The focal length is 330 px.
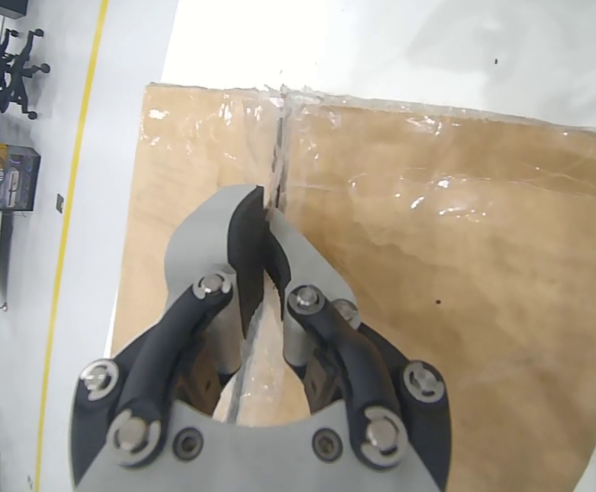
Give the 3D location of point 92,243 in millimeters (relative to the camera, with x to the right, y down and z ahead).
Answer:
(-1204, -6, 1798)

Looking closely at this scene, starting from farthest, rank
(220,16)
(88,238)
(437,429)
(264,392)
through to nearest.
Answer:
(88,238) → (220,16) → (264,392) → (437,429)

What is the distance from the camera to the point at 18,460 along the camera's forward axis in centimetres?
297.6

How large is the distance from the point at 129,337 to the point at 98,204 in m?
1.843

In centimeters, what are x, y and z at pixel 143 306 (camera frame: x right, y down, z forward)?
(-10.0, 4.0, 20.7)

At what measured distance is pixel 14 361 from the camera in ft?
9.099

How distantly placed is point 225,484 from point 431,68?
294mm

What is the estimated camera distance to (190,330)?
0.274ft

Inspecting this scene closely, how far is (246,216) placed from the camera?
11.6 cm

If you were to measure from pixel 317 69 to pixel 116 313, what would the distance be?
278 mm

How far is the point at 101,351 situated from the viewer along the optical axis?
1820 millimetres

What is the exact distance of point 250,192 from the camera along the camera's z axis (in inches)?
4.88

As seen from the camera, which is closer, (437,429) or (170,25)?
(437,429)

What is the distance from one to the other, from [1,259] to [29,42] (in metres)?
1.995

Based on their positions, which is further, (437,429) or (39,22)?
(39,22)

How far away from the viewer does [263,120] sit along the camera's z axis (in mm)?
141

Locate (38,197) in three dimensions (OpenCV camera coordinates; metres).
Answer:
(-1.957, -0.351, 2.218)

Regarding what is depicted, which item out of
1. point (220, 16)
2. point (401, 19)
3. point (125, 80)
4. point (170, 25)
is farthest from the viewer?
point (125, 80)

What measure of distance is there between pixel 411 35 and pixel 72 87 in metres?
2.363

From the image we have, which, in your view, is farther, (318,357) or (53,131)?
(53,131)

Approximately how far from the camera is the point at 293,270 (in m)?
0.108

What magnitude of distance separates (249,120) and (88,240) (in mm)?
2075

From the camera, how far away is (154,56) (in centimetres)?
138.6
